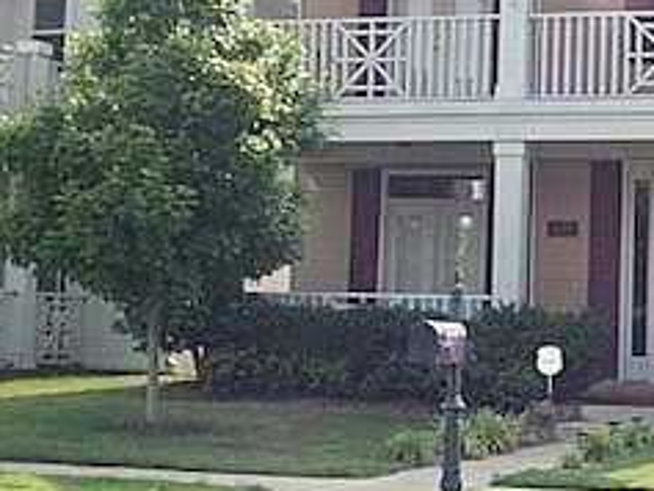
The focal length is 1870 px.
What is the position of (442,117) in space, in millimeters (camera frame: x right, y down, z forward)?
(1365, -1516, 22057)

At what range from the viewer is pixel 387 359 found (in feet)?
68.8

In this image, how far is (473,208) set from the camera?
24.8 m

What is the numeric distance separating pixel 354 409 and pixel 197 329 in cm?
244

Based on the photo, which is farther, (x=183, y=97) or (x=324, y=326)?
(x=324, y=326)

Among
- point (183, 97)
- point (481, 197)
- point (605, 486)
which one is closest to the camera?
point (605, 486)

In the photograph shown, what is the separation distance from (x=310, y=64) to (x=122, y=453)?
856cm

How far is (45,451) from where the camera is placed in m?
16.7

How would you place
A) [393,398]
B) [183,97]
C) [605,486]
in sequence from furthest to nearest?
[393,398] > [183,97] > [605,486]

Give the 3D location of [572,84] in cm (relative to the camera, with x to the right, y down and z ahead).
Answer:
(290, -191, 2194)

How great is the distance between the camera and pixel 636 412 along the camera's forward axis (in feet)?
66.2

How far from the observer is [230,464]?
52.2ft

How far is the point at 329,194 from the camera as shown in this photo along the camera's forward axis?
83.4 feet

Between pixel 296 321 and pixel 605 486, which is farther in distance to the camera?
pixel 296 321

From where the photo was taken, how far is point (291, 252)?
62.7ft

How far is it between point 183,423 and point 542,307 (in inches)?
205

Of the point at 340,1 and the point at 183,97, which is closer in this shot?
the point at 183,97

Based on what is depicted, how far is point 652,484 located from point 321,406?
6.66 metres

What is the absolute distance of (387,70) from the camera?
23.1 metres

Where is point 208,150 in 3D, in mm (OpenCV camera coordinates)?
(-1121, -908, 17956)

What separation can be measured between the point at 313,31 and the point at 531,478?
33.5ft

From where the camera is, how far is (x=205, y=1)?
59.4 feet

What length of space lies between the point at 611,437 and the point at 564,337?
356 cm
